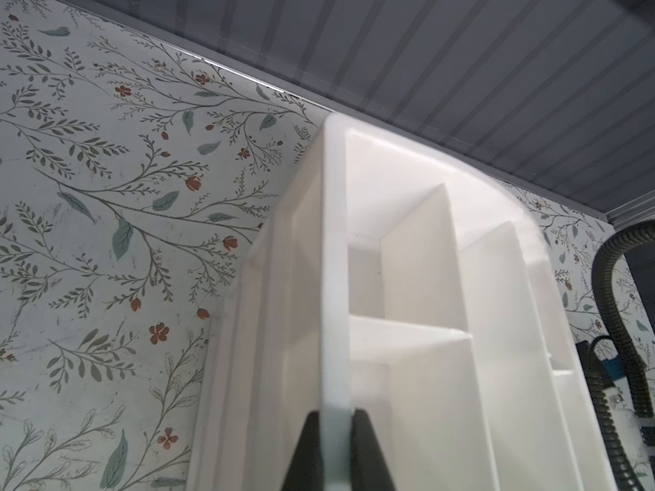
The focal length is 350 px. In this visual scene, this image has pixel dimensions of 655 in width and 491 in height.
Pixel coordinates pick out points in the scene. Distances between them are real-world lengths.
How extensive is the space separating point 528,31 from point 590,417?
467 mm

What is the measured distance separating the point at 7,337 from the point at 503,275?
360 millimetres

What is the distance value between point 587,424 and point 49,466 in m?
0.345

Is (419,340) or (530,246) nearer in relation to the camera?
(419,340)

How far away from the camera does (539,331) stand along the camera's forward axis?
0.184 m

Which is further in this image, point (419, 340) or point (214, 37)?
point (214, 37)

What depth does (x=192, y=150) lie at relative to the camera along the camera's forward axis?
0.405m

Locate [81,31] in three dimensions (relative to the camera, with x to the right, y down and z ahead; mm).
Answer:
(-283, -232, 402)

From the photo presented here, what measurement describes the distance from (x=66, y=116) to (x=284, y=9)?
0.281 m

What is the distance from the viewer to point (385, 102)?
0.566 meters

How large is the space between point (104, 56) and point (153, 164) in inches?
5.67

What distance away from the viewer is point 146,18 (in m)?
0.466

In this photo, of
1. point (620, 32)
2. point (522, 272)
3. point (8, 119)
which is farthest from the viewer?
point (620, 32)

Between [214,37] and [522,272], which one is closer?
[522,272]

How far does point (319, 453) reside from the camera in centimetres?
8.1

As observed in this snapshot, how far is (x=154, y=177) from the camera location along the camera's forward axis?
1.229ft

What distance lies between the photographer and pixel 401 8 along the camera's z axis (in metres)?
0.439

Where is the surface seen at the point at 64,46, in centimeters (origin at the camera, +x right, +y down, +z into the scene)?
(-29.1, -20.7, 38.7)

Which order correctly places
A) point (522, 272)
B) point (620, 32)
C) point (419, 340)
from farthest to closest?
point (620, 32), point (522, 272), point (419, 340)

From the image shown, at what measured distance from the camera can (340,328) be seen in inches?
4.13

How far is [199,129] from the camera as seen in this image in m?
0.419

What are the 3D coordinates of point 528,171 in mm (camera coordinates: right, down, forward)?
(401, -140, 694)

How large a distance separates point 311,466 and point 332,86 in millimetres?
545
